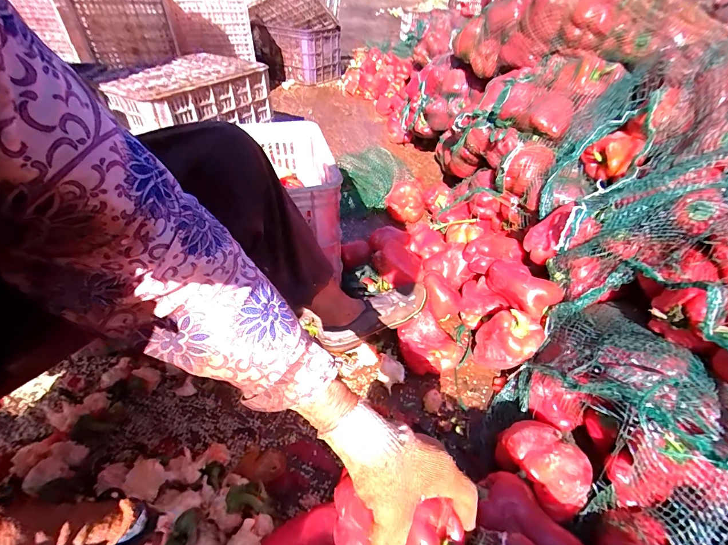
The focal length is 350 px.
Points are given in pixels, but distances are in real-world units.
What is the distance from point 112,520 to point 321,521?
253 millimetres

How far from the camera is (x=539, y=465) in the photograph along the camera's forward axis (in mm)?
447

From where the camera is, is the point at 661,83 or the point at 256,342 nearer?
the point at 256,342

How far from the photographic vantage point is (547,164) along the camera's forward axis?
0.731 meters

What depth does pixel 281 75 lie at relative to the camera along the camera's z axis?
7.018 ft

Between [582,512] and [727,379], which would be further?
[582,512]

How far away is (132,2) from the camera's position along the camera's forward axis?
138.0 centimetres

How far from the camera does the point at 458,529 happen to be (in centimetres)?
29.5

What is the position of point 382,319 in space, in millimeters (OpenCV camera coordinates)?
(36, 89, 650)

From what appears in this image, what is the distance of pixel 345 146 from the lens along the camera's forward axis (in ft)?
4.764

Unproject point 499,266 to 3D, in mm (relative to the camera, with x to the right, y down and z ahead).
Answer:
(257, -12, 653)

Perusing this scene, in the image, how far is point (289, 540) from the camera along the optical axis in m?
0.377

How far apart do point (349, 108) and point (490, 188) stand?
118.8 centimetres

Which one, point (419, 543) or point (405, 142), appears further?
point (405, 142)

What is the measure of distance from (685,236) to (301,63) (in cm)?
211.9

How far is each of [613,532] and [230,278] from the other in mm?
535

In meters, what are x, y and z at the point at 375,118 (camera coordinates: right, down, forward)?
(0.058, -0.743, 1.678)

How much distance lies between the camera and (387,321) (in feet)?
2.136

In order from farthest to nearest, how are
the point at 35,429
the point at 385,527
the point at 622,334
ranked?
the point at 35,429 → the point at 622,334 → the point at 385,527

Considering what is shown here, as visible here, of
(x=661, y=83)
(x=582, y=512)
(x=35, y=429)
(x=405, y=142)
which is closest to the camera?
(x=582, y=512)

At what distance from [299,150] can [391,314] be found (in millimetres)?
445

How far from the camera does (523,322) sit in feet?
1.925

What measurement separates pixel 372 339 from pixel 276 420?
0.222m
